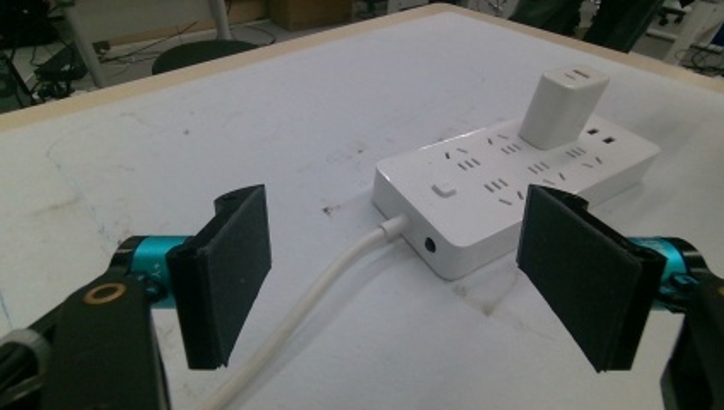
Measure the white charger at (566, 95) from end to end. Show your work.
Physical size ≈ 6.2 cm
Endpoints: (540, 147), (582, 65)
Size in pixels = sqrt((582 - 540)^2 + (147 - 65)^2) = 92 px
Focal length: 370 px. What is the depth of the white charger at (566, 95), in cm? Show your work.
Depth = focal length * physical size / size in pixels = 370 * 6.2 / 92 = 24.9 cm
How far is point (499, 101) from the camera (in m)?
0.392
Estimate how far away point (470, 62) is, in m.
0.471
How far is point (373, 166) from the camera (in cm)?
29.4
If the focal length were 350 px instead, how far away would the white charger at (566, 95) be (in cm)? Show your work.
Depth = focal length * physical size / size in pixels = 350 * 6.2 / 92 = 23.6 cm
